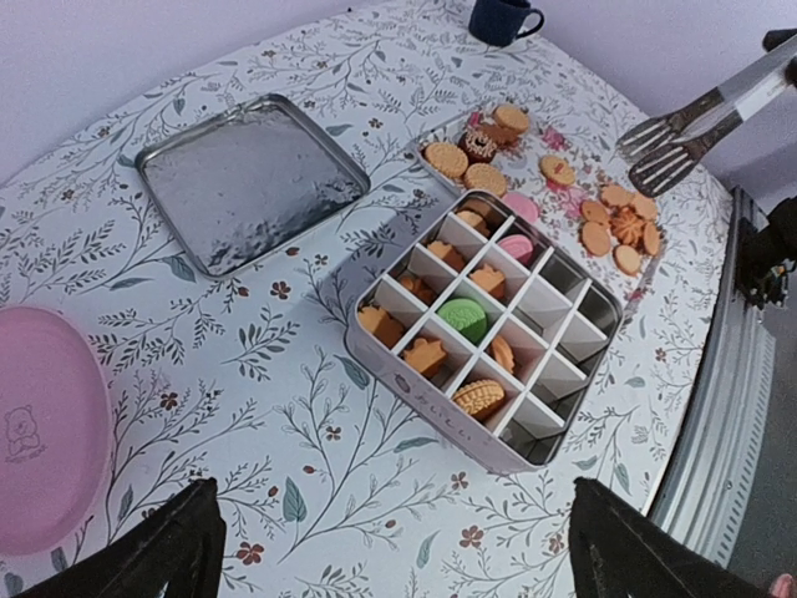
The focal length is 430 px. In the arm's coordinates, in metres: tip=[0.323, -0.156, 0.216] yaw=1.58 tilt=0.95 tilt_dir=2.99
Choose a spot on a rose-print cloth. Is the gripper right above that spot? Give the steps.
Rose-print cloth: at (346, 501)
Going straight down, the gripper lands at: (331, 501)
Offset right in the image ≈ 0.011 m
Offset up in the image ≈ 0.000 m
Image right, in the arm's axes = (cos(yaw), sin(yaw)) = (cos(1.58), sin(1.58)) = (-0.009, 1.000)
Image up, in the arm's axes = (-sin(yaw), cos(yaw)) = (-1.000, -0.009)
Move = offset right · image right + offset up · image up = 0.011 · (-0.009, 1.000) + 0.000 · (-1.000, -0.009) = (0.000, 0.011) m
New position = tip + move = (0.323, -0.156) + (0.000, 0.011) = (0.323, -0.145) m
Length of the move = √(0.000² + 0.011²) = 0.011 m
Lined up (within 0.02 m)? 0.011 < 0.02, so yes
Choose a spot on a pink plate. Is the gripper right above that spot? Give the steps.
Pink plate: at (54, 398)
Going straight down, the gripper lands at: (331, 501)
Offset right in the image ≈ -0.228 m
Offset up in the image ≈ 0.045 m
Image right, in the arm's axes = (cos(yaw), sin(yaw)) = (cos(1.58), sin(1.58)) = (-0.009, 1.000)
Image up, in the arm's axes = (-sin(yaw), cos(yaw)) = (-1.000, -0.009)
Move = offset right · image right + offset up · image up = -0.228 · (-0.009, 1.000) + 0.045 · (-1.000, -0.009) = (-0.043, -0.228) m
New position = tip + move = (0.323, -0.156) + (-0.043, -0.228) = (0.280, -0.384) m
Length of the move = √((-0.043)² + (-0.228)²) = 0.232 m
Lined up (within 0.02 m)? 0.232 ≥ 0.02, so no
